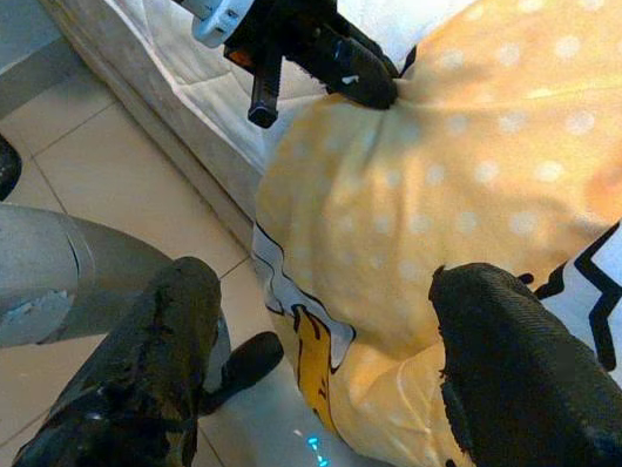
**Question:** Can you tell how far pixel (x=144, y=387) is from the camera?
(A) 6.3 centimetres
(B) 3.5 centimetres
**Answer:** A

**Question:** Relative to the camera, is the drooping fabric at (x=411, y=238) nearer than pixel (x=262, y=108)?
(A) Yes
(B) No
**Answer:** B

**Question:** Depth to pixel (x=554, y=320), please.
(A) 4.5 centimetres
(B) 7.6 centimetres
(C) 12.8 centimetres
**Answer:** B

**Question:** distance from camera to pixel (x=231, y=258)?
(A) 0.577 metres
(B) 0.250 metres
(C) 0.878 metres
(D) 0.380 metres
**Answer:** C

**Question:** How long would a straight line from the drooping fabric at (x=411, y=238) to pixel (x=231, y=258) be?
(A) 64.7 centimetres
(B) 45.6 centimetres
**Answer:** A

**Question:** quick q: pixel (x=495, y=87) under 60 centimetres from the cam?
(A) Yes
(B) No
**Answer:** A

